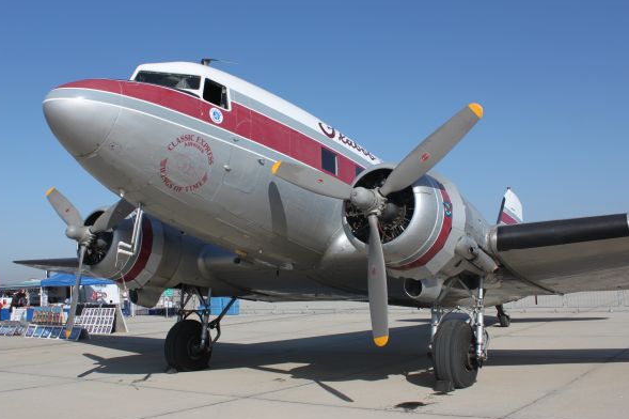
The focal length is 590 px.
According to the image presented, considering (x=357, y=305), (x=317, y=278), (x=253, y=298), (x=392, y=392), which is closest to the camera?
(x=392, y=392)

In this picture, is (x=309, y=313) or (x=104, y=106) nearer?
(x=104, y=106)

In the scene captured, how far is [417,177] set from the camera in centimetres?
756

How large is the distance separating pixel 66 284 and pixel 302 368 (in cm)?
2125

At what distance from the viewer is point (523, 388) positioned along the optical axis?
8014 mm

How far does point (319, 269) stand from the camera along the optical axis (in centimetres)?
954

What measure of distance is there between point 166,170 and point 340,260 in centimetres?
310

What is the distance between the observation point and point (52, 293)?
38.9 meters

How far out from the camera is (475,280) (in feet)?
29.4

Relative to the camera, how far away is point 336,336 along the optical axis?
17967mm

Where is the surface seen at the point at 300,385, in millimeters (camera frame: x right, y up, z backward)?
(-206, -2614, -8760)

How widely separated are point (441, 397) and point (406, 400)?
1.68 feet

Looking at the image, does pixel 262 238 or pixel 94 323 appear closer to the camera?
pixel 262 238

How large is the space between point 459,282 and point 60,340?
1411 cm

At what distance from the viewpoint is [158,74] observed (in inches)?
312

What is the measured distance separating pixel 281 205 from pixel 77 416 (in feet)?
12.2

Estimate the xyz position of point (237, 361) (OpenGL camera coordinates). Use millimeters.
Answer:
(-1572, -3112, -12036)

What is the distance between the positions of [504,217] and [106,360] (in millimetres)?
9994

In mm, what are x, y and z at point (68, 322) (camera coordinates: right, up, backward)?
(-3753, -1721, -8994)

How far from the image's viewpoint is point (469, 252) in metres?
8.09

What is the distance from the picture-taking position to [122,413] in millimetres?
7027

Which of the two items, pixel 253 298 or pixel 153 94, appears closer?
pixel 153 94

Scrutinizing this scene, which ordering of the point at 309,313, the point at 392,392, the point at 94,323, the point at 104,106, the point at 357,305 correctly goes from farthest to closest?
the point at 357,305 > the point at 309,313 > the point at 94,323 > the point at 392,392 > the point at 104,106
